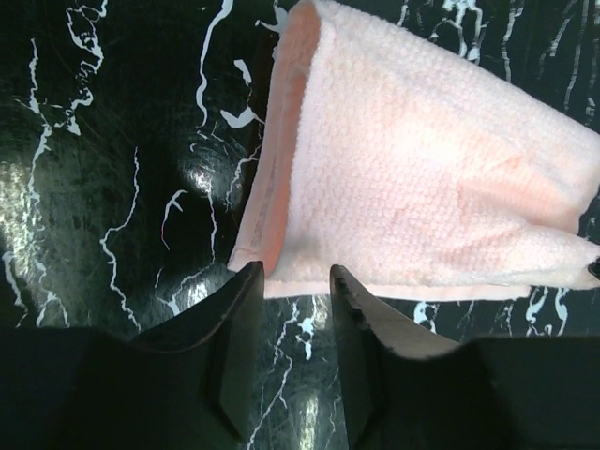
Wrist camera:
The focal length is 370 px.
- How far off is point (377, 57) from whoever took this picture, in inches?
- About 6.0 inches.
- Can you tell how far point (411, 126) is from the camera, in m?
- About 0.177 meters.
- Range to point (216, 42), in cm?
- About 15.5 centimeters.
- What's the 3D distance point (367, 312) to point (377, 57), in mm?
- About 112 millimeters.
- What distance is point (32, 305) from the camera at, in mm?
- About 146 millimeters.
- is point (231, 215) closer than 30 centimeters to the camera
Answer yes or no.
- Yes.
